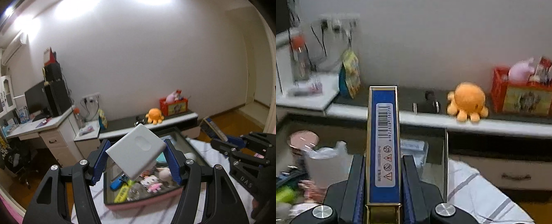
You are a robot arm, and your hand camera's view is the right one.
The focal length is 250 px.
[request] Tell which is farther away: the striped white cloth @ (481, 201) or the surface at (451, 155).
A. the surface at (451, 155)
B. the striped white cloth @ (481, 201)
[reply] A.
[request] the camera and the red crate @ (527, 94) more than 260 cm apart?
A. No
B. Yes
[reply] A.
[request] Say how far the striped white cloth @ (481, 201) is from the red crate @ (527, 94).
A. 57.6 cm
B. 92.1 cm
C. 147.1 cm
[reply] B.
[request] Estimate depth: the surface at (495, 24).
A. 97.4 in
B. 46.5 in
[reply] B.
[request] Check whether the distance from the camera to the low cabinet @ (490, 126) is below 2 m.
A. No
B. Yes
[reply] B.
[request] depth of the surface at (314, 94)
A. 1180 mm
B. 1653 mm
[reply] A.
